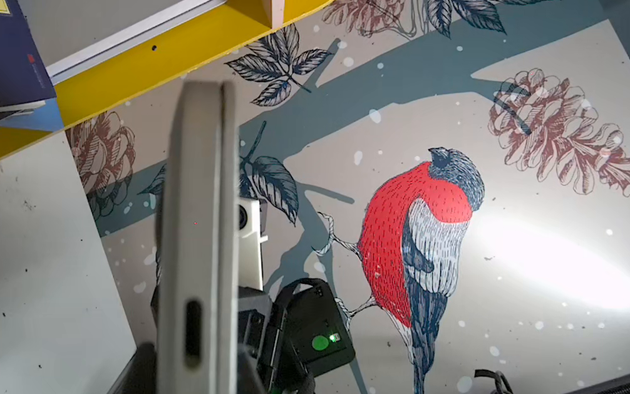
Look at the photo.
From the lens, the spot at pixel (524, 321) is about 860 mm away.
distance from the spot at pixel (336, 198) to the spot at pixel (226, 155) is roughly 756 mm
Between the spot at pixel (226, 155) and the spot at pixel (336, 198), the one closer to the camera is the spot at pixel (226, 155).
Taking depth into account, the spot at pixel (524, 321) and the spot at pixel (401, 346) are 197 mm apart.
The distance from the camera to the spot at pixel (401, 346) is 851 mm.
